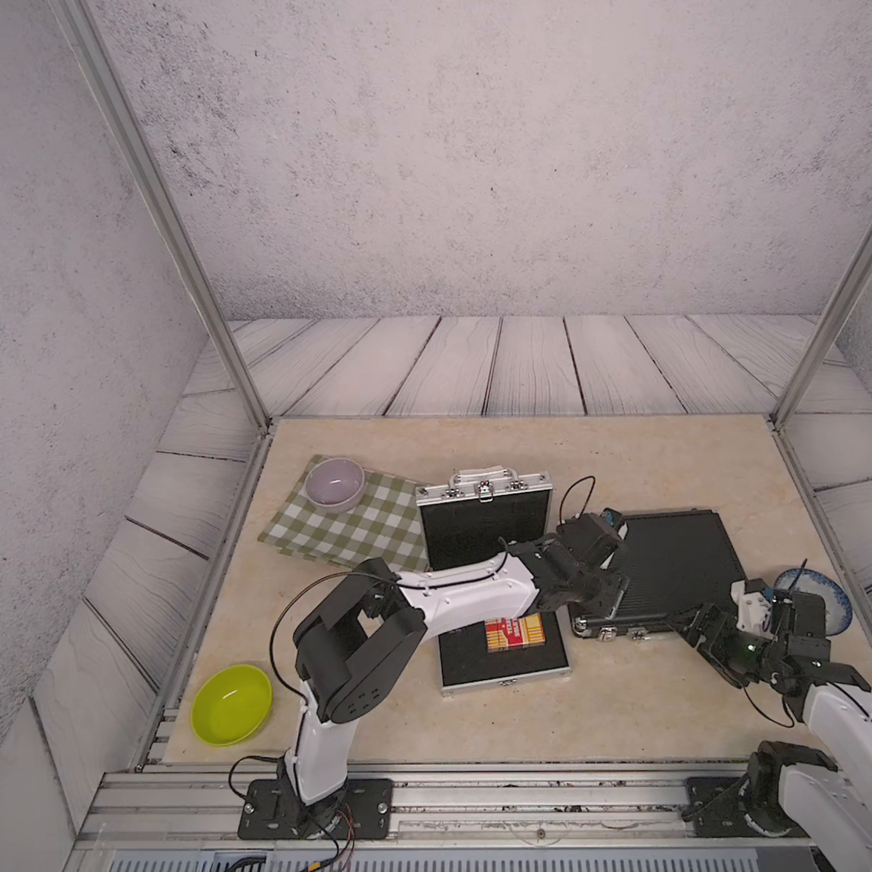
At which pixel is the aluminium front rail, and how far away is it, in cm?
(437, 808), 75.8 cm
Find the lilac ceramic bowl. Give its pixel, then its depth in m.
(333, 485), 1.081 m
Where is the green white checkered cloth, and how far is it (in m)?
(388, 523), 1.052 m
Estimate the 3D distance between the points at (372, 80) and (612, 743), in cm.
101.6
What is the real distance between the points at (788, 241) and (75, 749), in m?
1.330
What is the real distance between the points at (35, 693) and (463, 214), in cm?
89.4
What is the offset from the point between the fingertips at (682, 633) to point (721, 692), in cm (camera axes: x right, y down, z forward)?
5.1, 8.3, -2.6
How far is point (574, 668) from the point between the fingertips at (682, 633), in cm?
18.0
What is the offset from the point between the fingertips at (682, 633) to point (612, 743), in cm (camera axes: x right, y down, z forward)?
-12.5, 14.1, -6.5
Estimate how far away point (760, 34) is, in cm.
74.0
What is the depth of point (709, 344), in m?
1.130
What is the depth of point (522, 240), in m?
0.962
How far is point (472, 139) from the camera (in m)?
0.839
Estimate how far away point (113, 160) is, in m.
0.799
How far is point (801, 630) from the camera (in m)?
0.675
